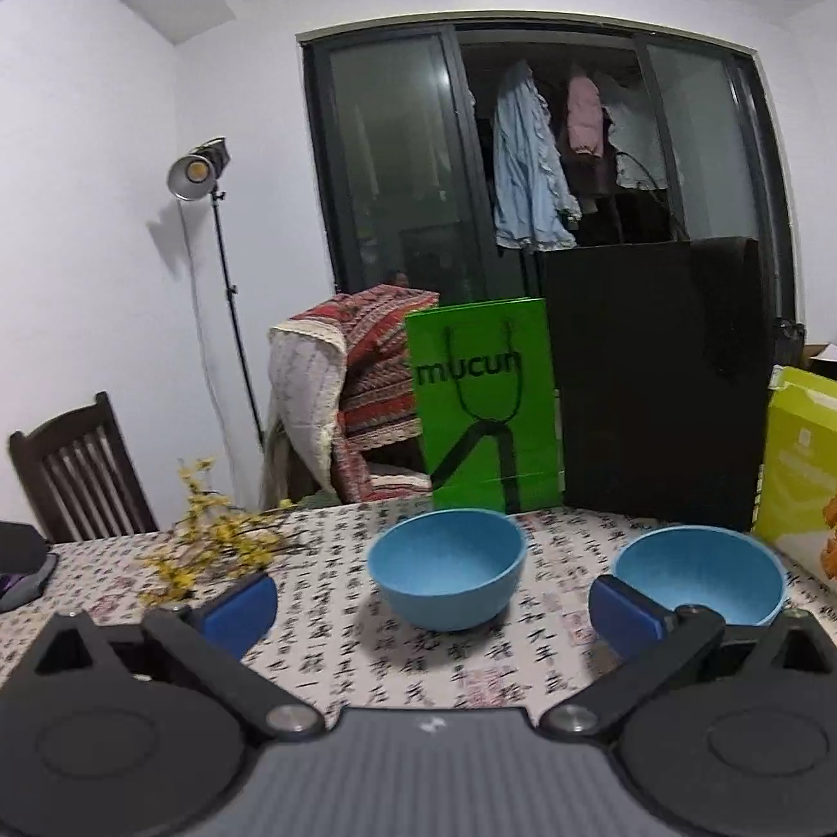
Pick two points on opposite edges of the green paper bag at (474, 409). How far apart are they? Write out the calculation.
Real span ≈ 17.1 cm
Edge pixels: (419, 417), (554, 400)
Apparent span = √((554 − 419)² + (417 − 400)²) = 136 px
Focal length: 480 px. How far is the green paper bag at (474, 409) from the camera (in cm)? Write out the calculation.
Depth = focal length × real span / apparent span = 480 × 17.1 / 136 = 60.4 cm
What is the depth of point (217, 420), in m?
1.960
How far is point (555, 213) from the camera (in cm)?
234.3
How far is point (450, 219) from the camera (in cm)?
192.1
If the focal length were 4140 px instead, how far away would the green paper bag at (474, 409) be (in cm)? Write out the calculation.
Depth = focal length × real span / apparent span = 4140 × 17.1 / 136 = 520.5 cm
